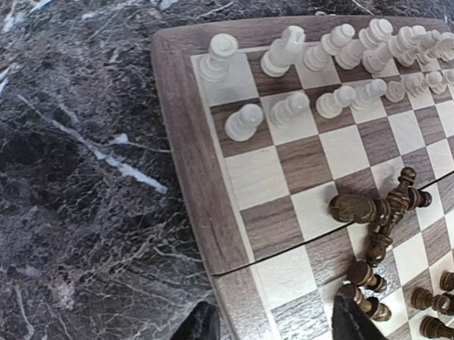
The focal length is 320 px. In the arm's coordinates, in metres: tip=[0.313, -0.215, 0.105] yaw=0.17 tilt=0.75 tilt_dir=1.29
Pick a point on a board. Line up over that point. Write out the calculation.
Board: pixel (278, 257)
Going straight down, the gripper lands at: (227, 281)
Offset right in the image ≈ 0.029 m
Offset up in the image ≈ 0.012 m
Image right, in the arm's axes = (cos(yaw), sin(yaw)) = (cos(0.17), sin(0.17)) = (0.986, 0.169)
Image up, in the arm's axes = (-sin(yaw), cos(yaw)) = (-0.169, 0.986)
Move = offset right * image right + offset up * image up = 0.029 * (0.986, 0.169) + 0.012 * (-0.169, 0.986) = (0.027, 0.017) m
New position = tip + move = (0.313, -0.215) + (0.027, 0.017) = (0.340, -0.198) m
Length of the move = sqrt(0.027^2 + 0.017^2) = 0.032 m
Lined up before the move (within 0.02 m)? 0.032 >= 0.02, so no
